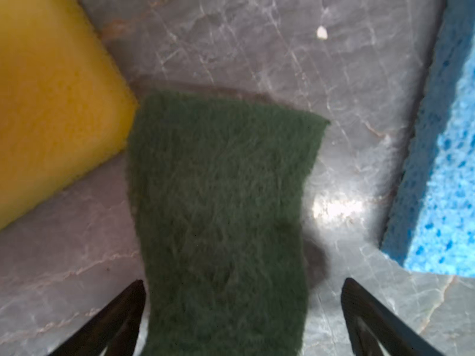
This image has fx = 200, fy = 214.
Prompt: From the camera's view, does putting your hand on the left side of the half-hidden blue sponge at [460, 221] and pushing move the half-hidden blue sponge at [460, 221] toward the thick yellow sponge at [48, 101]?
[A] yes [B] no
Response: B

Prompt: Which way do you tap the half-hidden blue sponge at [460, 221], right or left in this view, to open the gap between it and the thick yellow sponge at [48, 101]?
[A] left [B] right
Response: B

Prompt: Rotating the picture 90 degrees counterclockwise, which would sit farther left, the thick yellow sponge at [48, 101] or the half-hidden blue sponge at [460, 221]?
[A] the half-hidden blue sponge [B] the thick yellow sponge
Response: B

